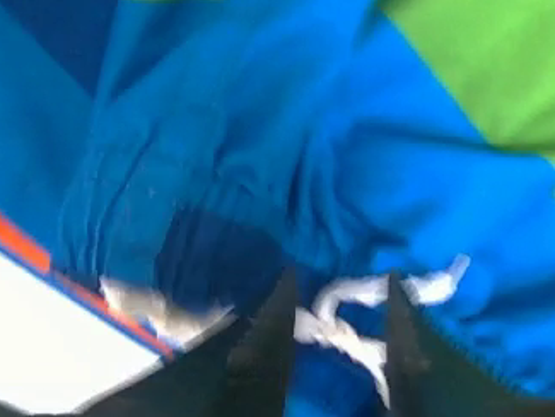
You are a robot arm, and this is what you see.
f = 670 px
1. How far off are the gripper fingertips from the white drawstring at (342, 327)? (in centimeters) Round it. Just the number.
3
2. gap between jaw tips and the blue waistband at (330, 182)? (in centimeters) Round it. Just the number.
3
